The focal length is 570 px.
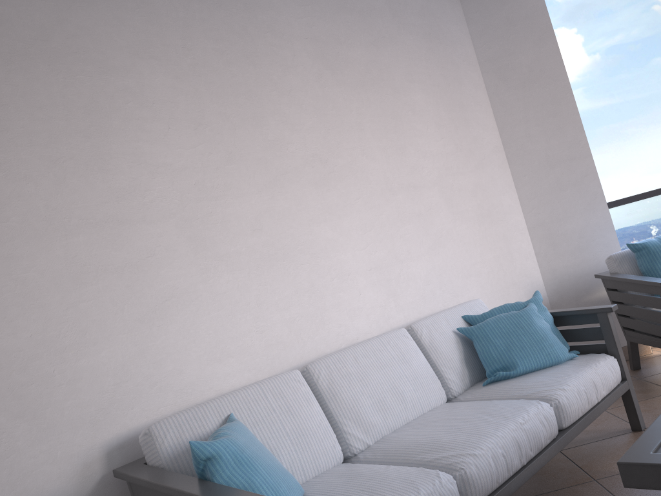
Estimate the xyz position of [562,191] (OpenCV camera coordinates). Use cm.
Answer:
(165, -40, 407)

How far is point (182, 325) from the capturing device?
7.07ft

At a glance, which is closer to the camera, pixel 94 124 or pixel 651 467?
pixel 651 467

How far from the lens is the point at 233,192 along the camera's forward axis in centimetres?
245

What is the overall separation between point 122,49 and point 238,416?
4.86ft

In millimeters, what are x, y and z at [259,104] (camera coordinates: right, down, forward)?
(-332, -665, 2664)

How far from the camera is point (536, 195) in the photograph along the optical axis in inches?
161

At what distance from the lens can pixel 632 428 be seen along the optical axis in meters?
2.71

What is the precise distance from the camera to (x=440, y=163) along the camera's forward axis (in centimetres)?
354

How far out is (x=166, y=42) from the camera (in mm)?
2403

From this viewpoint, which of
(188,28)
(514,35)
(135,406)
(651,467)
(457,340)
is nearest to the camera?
(651,467)

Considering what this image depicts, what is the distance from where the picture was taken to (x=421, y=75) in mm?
3627

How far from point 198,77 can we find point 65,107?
2.01 ft

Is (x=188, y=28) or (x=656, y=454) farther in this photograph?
(x=188, y=28)

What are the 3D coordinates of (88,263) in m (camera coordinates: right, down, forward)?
(-0.84, 0.05, 1.98)

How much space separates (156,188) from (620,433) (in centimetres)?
239

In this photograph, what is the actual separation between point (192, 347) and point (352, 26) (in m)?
2.08

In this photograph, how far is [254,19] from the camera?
9.08ft

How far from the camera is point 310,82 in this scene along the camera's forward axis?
9.60 ft

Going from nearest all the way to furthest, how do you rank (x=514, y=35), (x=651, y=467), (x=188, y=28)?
(x=651, y=467), (x=188, y=28), (x=514, y=35)

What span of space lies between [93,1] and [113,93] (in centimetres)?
38

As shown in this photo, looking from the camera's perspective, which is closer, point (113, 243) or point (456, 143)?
point (113, 243)

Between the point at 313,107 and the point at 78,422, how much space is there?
71.1 inches
